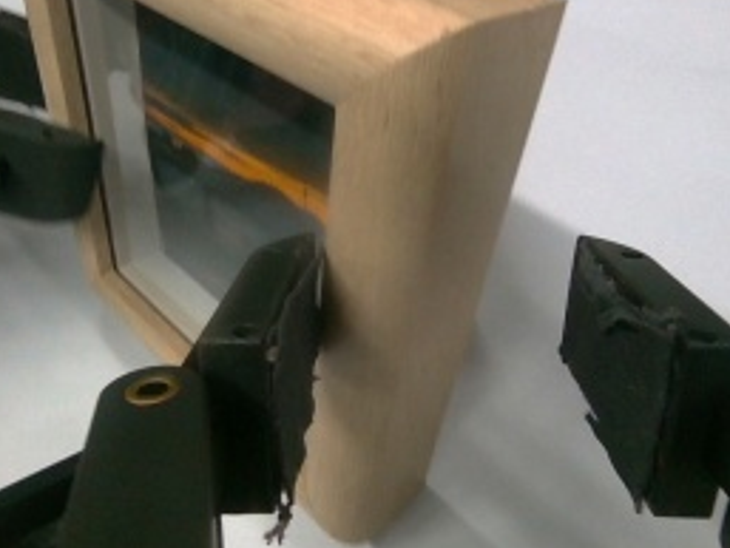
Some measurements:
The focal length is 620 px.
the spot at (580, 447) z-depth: 0.16m
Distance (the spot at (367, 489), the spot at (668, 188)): 0.14m
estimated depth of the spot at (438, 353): 0.10m
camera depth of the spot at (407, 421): 0.12m
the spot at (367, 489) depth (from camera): 0.13m
